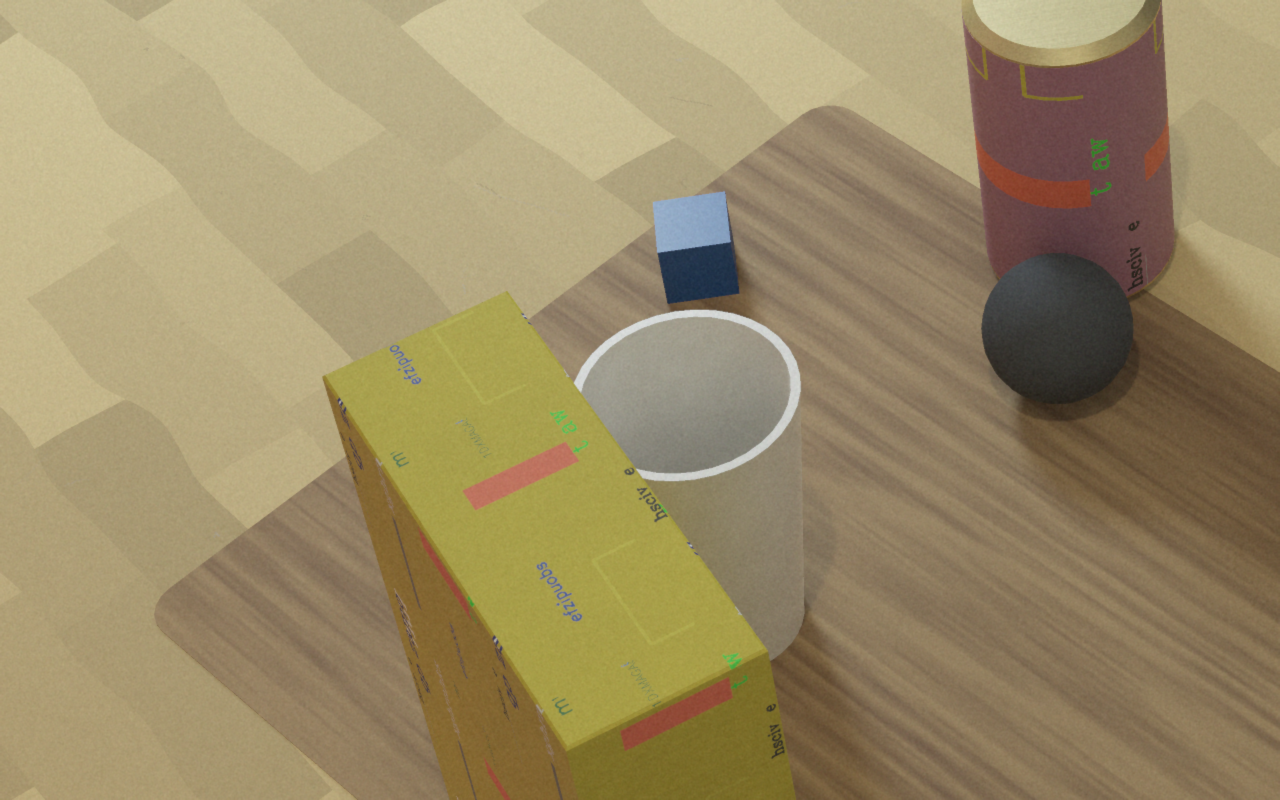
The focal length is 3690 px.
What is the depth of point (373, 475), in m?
1.004
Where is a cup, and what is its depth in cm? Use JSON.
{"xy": [708, 419], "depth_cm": 119.0}
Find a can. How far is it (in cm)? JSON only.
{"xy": [1072, 132], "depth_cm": 122.2}
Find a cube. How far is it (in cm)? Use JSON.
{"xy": [695, 247], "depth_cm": 130.0}
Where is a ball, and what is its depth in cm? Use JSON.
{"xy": [1057, 328], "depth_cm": 122.3}
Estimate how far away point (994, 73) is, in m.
1.217
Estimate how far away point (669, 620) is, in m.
0.934
